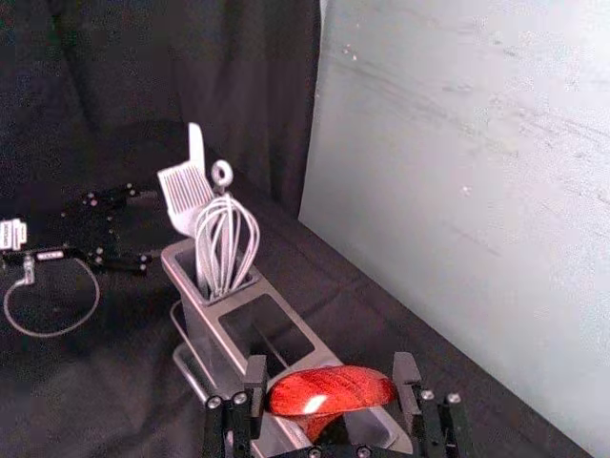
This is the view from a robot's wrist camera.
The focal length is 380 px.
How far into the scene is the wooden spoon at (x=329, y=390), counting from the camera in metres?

0.154

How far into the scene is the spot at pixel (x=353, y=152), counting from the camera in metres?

0.878

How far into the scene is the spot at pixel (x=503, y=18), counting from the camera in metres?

0.560

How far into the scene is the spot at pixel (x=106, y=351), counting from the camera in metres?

0.411

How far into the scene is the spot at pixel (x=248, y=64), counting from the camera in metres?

0.823

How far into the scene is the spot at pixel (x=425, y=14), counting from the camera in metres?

0.640

